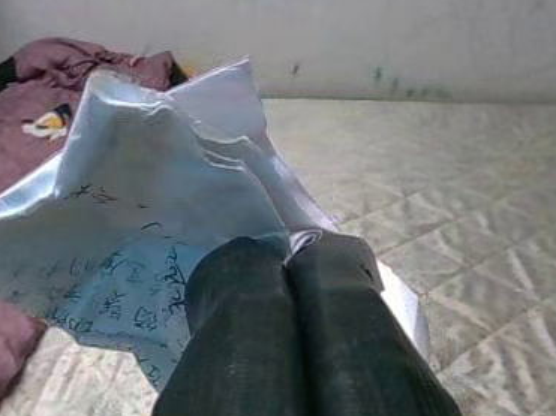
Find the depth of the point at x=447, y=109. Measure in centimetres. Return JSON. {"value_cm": 129.3}
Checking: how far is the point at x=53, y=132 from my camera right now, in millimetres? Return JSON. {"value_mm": 1088}
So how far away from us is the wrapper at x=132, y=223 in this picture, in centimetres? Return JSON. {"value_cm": 10.3}
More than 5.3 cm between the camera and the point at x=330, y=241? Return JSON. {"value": true}
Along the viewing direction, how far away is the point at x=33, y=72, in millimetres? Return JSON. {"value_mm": 1293}
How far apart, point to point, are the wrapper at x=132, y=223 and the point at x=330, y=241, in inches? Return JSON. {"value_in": 1.3}
